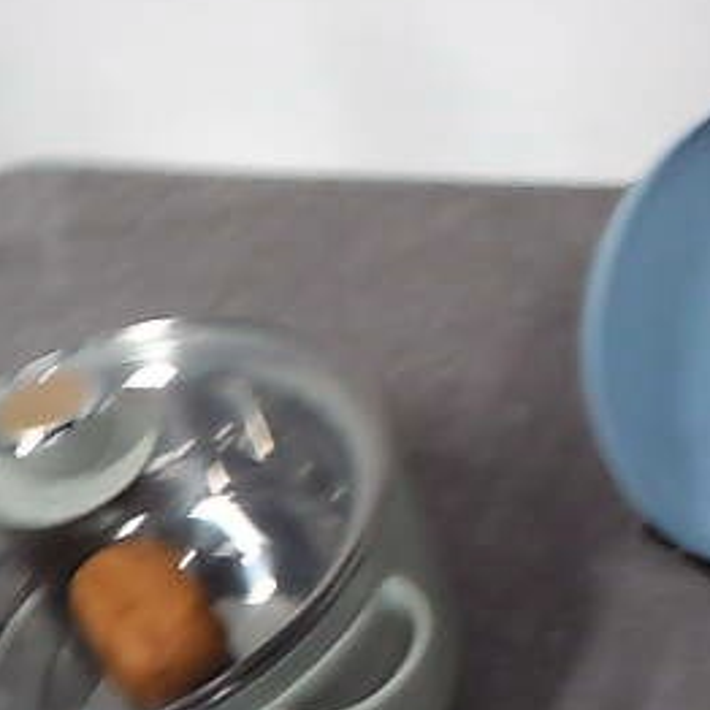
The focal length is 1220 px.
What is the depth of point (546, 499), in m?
0.624
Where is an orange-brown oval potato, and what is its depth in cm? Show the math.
Position in the image: (142, 613)
Edge pixels: (95, 650), (200, 589)
Apparent span = sqrt((200 - 95)^2 + (650 - 589)^2) = 121 px
True span ≈ 5.0 cm
Distance from the camera = focal length * true span / apparent span = 1220 * 5.0 / 121 = 50.4 cm
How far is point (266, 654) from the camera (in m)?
0.415
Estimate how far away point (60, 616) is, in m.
0.567
